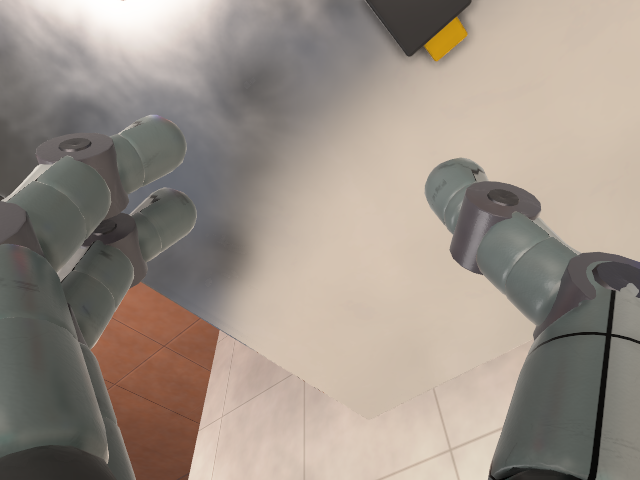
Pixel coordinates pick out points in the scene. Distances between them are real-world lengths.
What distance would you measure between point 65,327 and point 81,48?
0.299 meters

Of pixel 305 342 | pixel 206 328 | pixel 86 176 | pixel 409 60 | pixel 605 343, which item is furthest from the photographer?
pixel 206 328

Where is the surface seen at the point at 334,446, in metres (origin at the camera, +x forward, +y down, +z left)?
(0.778, 0.384, -0.027)

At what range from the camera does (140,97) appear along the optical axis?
0.309 m

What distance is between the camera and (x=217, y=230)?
38.3cm

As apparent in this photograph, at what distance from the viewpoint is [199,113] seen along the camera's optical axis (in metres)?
0.318

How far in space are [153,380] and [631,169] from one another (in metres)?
2.064

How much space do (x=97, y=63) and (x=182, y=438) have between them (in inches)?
95.28

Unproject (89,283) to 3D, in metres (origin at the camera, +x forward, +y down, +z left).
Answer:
(0.094, 0.010, 0.052)

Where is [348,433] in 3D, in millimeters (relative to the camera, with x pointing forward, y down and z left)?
(773, 357, -53)

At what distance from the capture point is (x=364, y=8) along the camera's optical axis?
0.914 ft

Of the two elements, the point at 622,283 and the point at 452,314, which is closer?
the point at 622,283

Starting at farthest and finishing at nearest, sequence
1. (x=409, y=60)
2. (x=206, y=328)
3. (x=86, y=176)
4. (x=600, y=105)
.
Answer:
1. (x=206, y=328)
2. (x=600, y=105)
3. (x=409, y=60)
4. (x=86, y=176)

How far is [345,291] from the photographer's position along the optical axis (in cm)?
43.4

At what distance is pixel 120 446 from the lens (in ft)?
0.228

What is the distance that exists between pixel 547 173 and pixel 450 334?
0.691 feet

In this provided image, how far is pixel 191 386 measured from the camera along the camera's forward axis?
6.612ft

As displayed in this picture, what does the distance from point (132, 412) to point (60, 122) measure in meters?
2.193

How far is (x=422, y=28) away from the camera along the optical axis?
0.270 meters

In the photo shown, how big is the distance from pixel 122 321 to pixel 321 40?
172.4 centimetres

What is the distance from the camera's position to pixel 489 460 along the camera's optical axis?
575 millimetres

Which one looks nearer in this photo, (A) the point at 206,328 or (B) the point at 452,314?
(B) the point at 452,314
